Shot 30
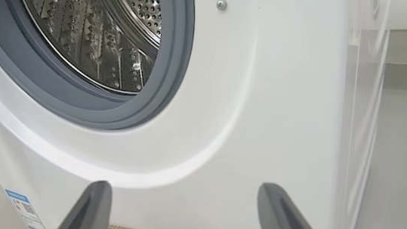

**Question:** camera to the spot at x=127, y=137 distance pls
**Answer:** 0.46m

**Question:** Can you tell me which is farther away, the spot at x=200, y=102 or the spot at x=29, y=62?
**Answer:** The spot at x=29, y=62

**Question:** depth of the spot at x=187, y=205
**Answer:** 0.44m

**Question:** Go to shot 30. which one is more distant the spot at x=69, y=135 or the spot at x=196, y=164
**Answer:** The spot at x=69, y=135

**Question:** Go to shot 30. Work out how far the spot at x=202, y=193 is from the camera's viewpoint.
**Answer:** 0.42m

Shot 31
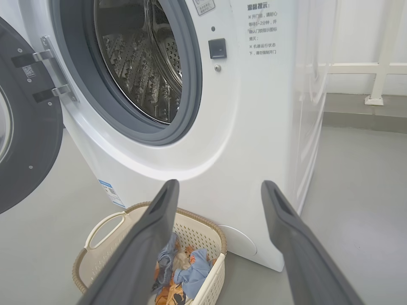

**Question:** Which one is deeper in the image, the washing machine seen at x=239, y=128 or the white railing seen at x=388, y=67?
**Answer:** The white railing

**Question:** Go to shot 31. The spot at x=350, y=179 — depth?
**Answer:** 0.66m

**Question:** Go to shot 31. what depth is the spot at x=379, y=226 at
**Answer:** 0.50m

